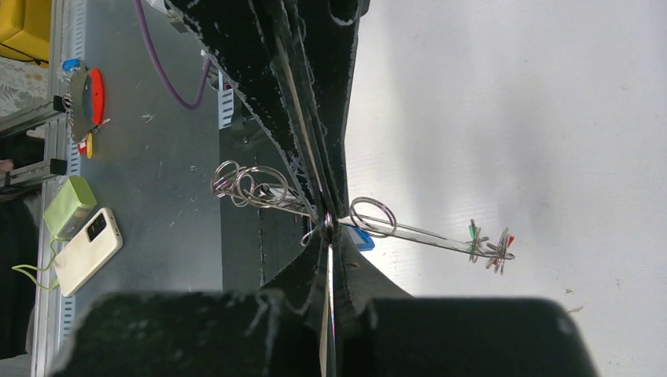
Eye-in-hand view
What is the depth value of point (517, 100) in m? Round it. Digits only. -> 0.33
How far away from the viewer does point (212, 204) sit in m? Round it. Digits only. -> 0.48
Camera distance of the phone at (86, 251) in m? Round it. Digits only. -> 0.57
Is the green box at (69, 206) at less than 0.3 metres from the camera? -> no
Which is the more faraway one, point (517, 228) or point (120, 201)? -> point (120, 201)
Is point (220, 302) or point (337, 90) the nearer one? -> point (220, 302)
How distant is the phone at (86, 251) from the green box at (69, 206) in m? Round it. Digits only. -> 0.08
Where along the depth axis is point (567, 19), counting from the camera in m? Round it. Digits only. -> 0.32
